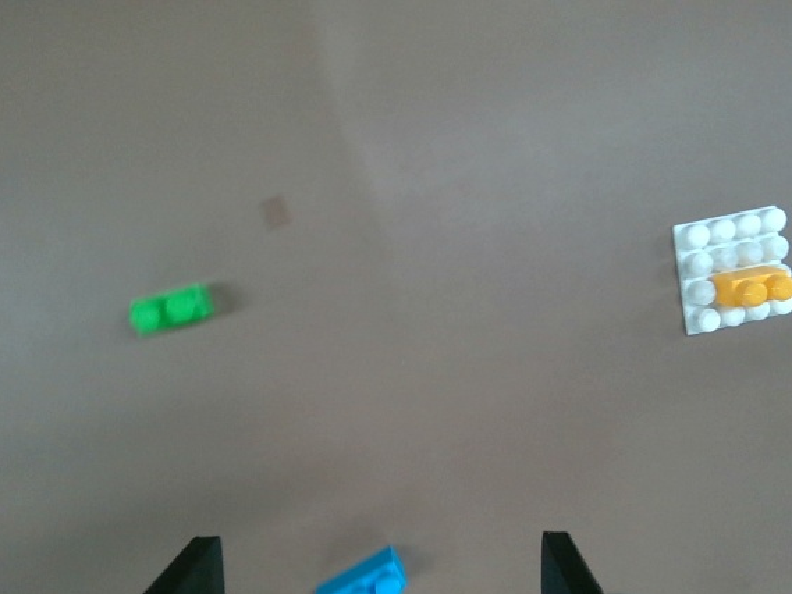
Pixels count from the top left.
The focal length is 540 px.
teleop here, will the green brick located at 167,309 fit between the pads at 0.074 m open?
yep
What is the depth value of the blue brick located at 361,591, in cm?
about 55.6 cm
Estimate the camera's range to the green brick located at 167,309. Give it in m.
about 0.491 m
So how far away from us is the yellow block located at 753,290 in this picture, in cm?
about 55.9 cm
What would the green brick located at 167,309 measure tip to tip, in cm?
about 7.5 cm
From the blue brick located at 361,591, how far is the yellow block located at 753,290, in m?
about 0.516 m
